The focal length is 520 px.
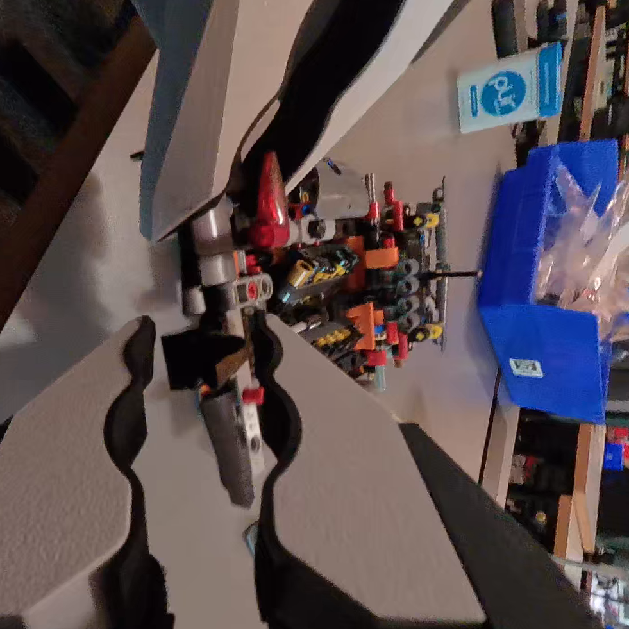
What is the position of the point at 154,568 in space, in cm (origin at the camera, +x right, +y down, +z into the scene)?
(-6.0, 9.5, 17.4)

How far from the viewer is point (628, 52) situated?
596.0 centimetres

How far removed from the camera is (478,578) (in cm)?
7.1

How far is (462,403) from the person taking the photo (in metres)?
0.566

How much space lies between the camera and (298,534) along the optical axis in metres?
0.071

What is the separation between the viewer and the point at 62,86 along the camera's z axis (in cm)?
98.4

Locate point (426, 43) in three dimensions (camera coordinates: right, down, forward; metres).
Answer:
(0.024, -0.066, 0.146)

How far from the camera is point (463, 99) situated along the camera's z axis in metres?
0.513

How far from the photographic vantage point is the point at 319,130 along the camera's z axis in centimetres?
14.0

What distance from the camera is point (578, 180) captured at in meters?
0.683

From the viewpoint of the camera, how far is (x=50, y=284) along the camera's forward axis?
0.144 m

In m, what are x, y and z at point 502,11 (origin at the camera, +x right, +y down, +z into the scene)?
(0.179, -0.307, 0.631)
